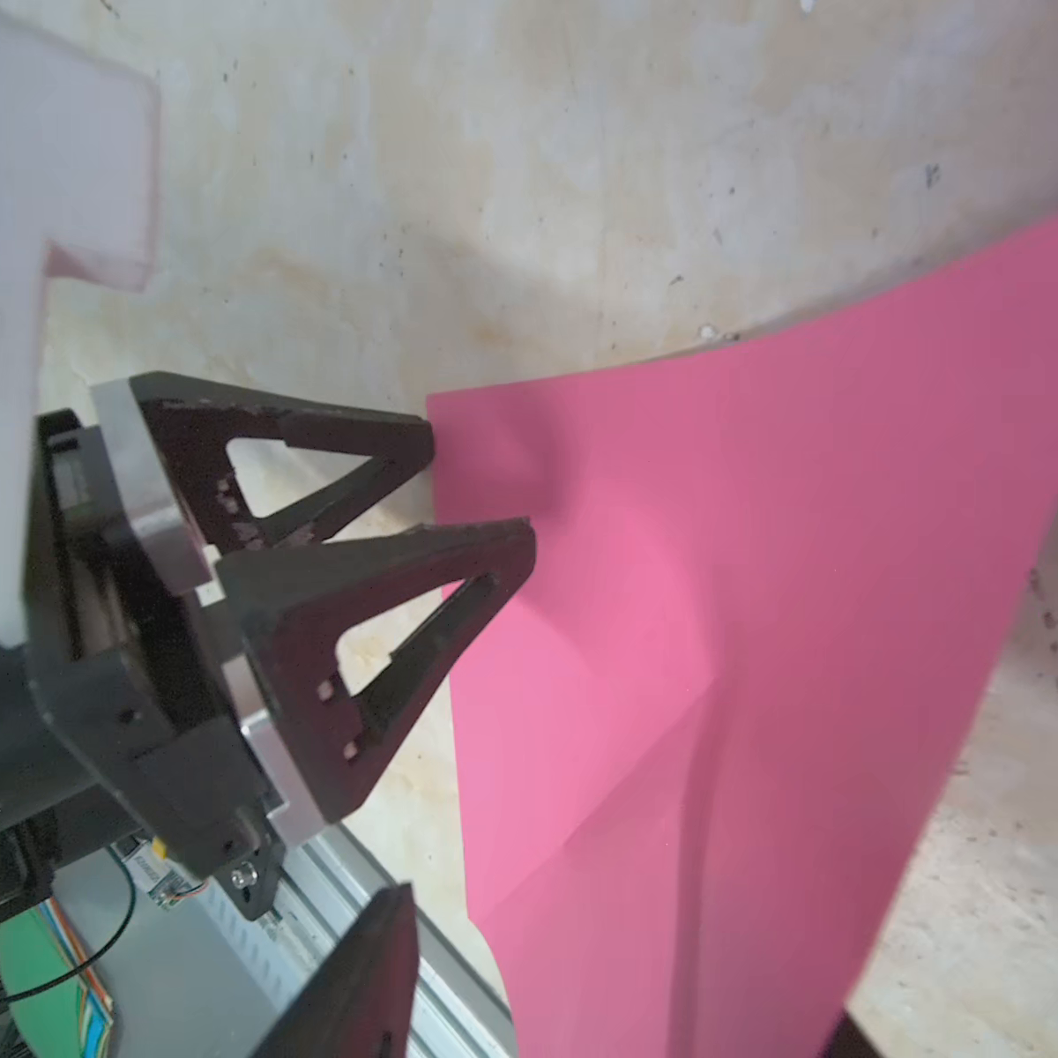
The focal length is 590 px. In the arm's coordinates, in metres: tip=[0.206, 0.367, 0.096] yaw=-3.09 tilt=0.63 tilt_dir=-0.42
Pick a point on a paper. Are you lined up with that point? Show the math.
Paper: at (787, 501)
Going straight down, the gripper lands at: (733, 707)
Error right in the picture ≈ 0.011 m
Error up in the picture ≈ 0.053 m
Picture right, in the arm's axes = (cos(yaw), sin(yaw)) = (cos(-3.09), sin(-3.09)) = (-0.999, -0.052)
Picture up, in the arm's axes = (-sin(yaw), cos(yaw)) = (0.052, -0.999)
Move = error right × picture right + error up × picture up = 0.011 × (-0.999, -0.052) + 0.053 × (0.052, -0.999) = (-0.008, -0.054) m
Goal = tip + move = (0.206, 0.367) + (-0.008, -0.054) = (0.198, 0.313) m
Length of the move = √((-0.008)² + (-0.054)²) = 0.055 m
Lined up (within 0.02 m)? 0.055 ≥ 0.02, so no
